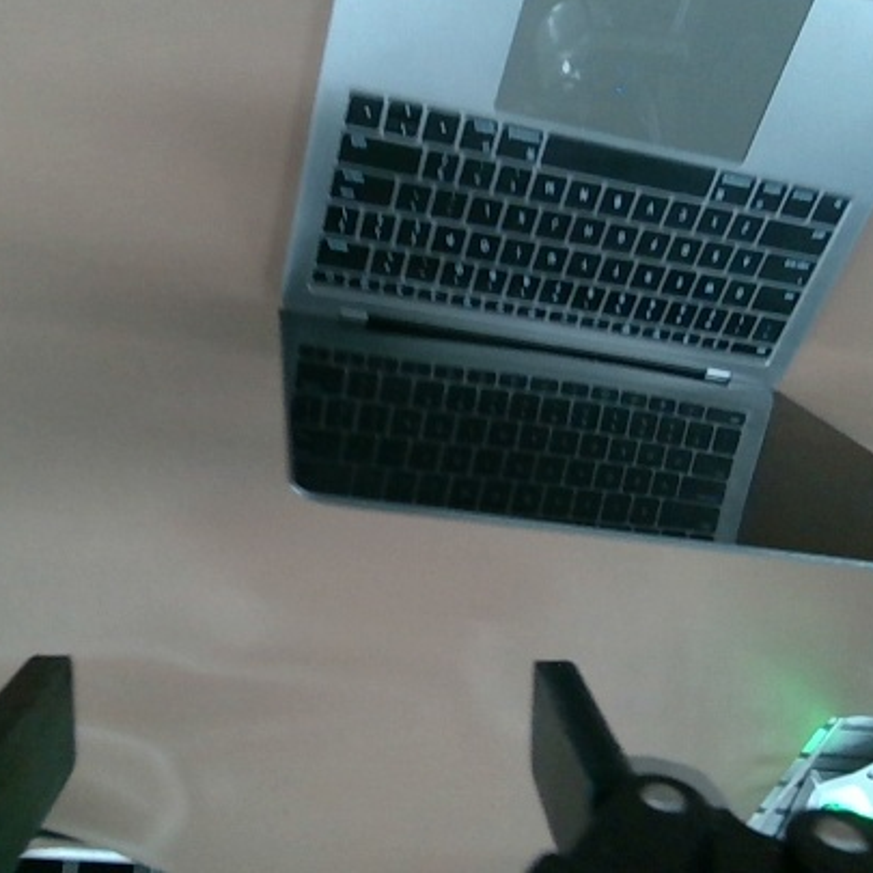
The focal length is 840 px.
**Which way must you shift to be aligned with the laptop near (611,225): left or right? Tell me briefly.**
That's right.

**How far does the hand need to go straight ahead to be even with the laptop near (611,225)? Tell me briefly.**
28.3 cm along the approach axis.

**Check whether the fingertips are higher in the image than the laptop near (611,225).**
No.

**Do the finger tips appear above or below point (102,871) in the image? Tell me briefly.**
In the image, the finger tips are above point (102,871).

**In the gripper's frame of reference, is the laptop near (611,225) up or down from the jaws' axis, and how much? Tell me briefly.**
Shift 11.1 cm up to line up.

